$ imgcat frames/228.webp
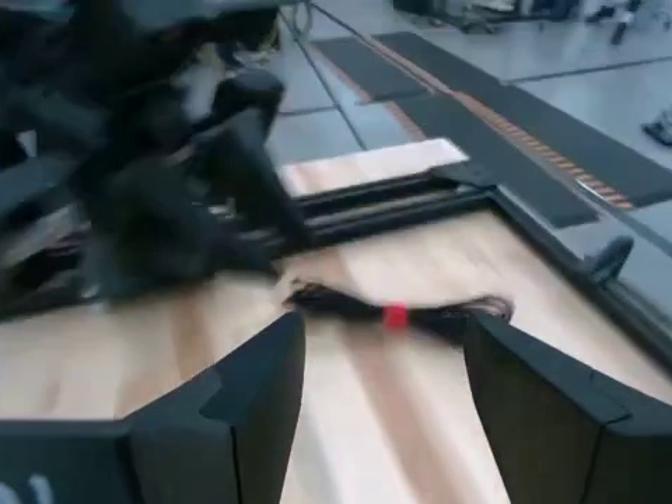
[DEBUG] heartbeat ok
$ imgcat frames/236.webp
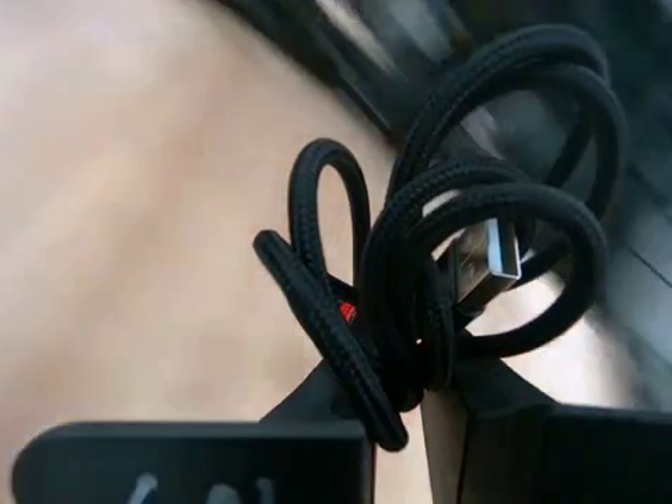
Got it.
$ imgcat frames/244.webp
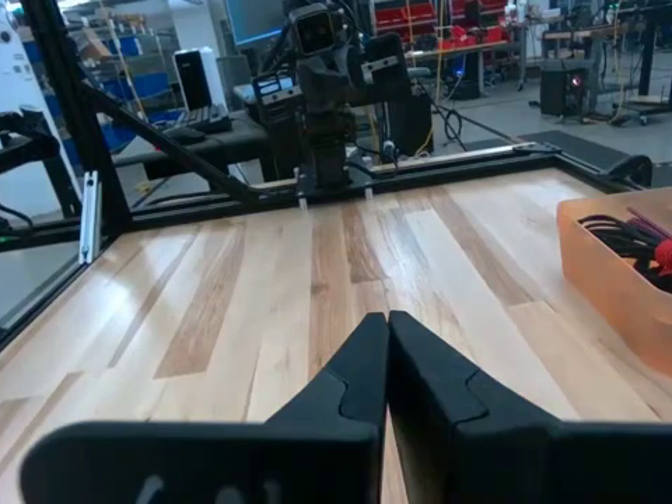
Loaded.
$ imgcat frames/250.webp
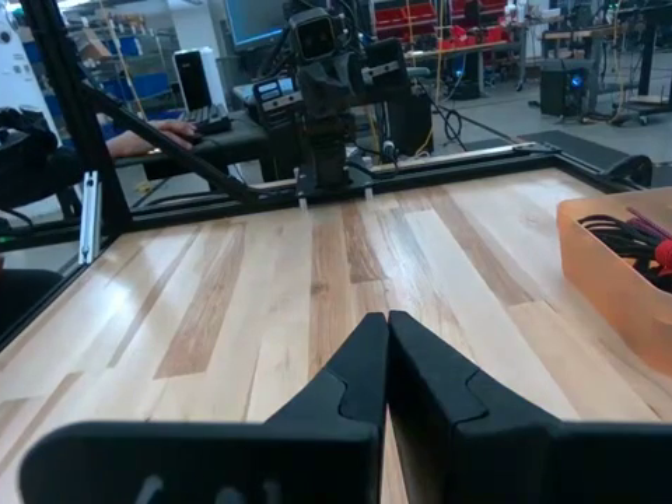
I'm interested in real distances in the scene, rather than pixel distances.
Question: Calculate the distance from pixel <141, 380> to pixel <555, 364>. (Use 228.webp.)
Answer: 30.5 cm.

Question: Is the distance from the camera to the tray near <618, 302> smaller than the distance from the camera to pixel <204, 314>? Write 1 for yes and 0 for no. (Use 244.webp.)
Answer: 1

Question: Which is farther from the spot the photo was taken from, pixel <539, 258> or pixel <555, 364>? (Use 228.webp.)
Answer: Pixel <539, 258>.

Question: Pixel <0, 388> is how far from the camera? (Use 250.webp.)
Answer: 39.9 cm.

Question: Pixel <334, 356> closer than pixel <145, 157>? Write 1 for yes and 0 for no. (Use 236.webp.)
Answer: 1

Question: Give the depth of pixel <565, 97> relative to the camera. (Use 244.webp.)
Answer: 436.9 cm.

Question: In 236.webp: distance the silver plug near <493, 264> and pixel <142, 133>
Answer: 26.5 cm.

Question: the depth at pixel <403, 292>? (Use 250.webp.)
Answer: 44.9 cm.

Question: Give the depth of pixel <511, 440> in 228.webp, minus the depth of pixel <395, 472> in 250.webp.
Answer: -18.5 cm.

